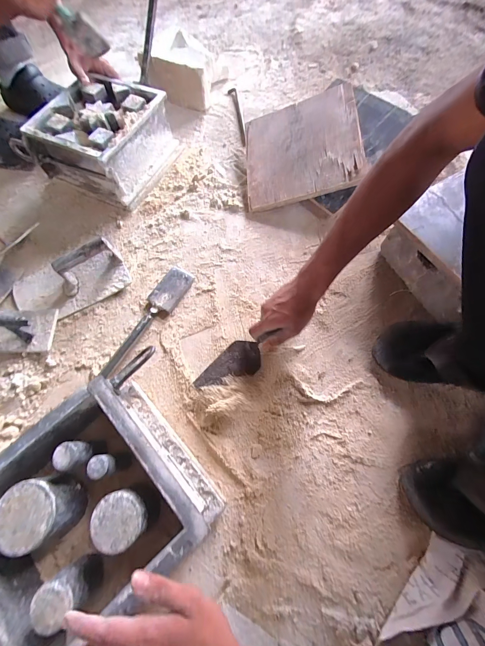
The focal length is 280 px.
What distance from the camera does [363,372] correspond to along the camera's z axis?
0.499 metres

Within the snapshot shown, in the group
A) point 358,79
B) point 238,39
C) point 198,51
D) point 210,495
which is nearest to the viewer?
point 210,495

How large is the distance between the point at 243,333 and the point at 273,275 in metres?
0.141

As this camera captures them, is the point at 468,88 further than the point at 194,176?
No

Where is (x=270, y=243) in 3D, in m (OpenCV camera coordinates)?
(0.061, -0.171, 0.607)

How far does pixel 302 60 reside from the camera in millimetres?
854

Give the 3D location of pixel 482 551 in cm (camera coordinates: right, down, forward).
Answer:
(31.9, 30.3, 37.4)

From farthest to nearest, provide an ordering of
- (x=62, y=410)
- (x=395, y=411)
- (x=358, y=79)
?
(x=358, y=79) > (x=395, y=411) > (x=62, y=410)

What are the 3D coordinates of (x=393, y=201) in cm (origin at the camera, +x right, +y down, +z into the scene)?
(19.8, -15.9, 37.0)

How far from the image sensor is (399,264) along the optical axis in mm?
539

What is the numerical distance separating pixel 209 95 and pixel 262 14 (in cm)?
49.7

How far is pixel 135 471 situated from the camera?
403 mm

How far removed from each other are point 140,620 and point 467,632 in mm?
366

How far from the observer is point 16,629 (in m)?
0.301

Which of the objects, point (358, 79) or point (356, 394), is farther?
point (358, 79)

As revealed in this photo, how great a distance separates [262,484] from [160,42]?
102.0cm

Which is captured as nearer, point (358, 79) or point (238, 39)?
point (358, 79)

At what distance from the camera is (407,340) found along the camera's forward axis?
483 millimetres

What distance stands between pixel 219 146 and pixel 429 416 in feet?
2.476

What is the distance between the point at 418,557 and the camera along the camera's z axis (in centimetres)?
39.7

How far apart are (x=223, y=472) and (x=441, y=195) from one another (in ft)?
1.945

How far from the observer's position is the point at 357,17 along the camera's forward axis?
0.951 m

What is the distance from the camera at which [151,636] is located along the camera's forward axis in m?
0.256
